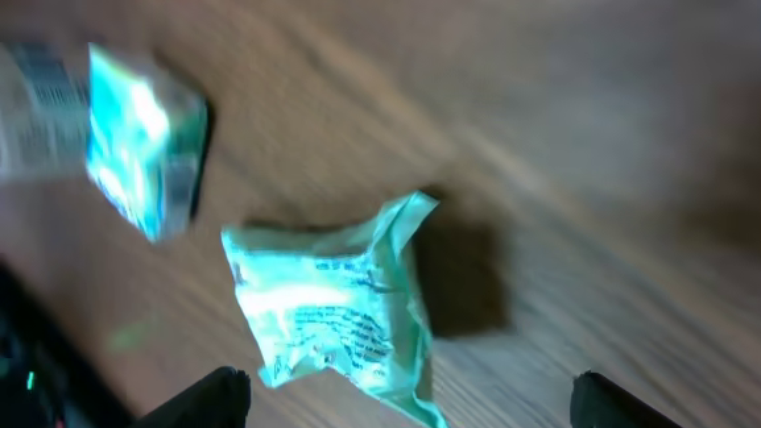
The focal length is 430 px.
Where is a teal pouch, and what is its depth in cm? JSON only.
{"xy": [148, 111], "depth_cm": 17.7}
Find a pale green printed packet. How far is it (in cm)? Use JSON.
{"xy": [326, 287], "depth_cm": 14.2}
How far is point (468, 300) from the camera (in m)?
0.16
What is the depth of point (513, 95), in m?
0.13
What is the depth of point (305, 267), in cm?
14.4
